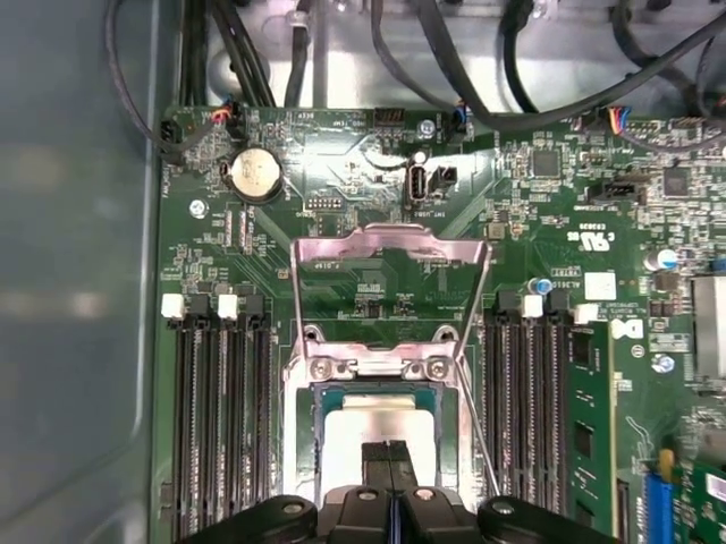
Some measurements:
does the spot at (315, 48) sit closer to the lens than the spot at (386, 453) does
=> no
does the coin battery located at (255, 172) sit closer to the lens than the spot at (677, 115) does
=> yes
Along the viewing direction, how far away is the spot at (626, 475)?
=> 0.186 m
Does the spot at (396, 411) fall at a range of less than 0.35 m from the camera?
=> yes
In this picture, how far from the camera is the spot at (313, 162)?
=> 0.189 m
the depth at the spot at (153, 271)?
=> 0.182 m
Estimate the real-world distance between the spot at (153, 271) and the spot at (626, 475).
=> 0.213 m
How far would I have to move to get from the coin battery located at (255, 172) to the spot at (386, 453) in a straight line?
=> 0.117 m
